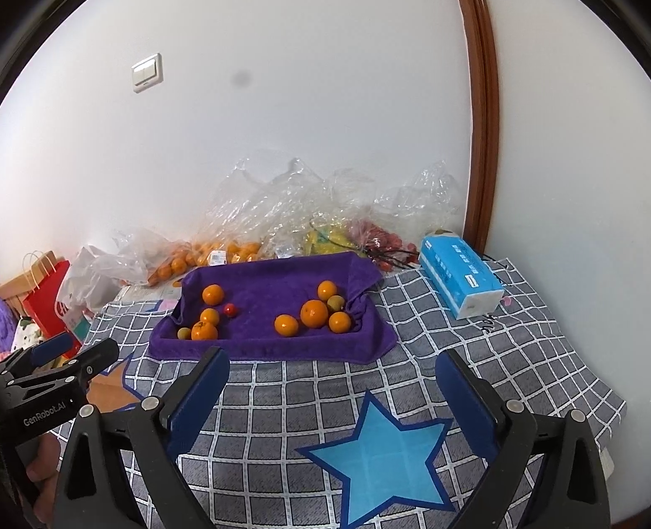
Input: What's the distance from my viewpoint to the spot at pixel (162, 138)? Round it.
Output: 48 cm
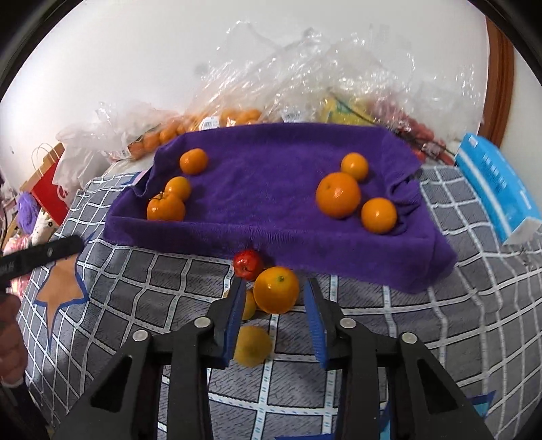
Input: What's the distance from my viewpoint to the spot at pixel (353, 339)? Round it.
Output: 7 cm
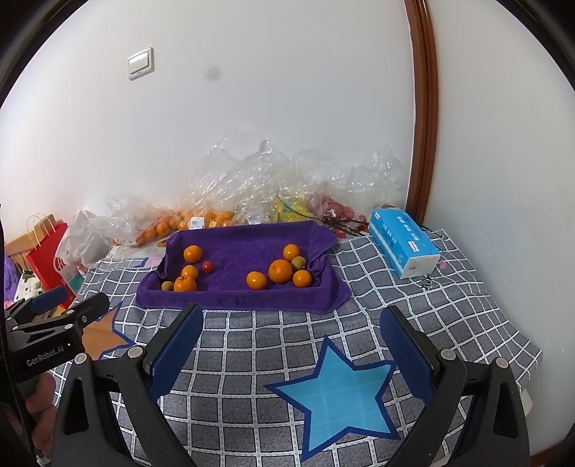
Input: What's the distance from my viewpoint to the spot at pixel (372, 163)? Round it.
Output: 51 cm
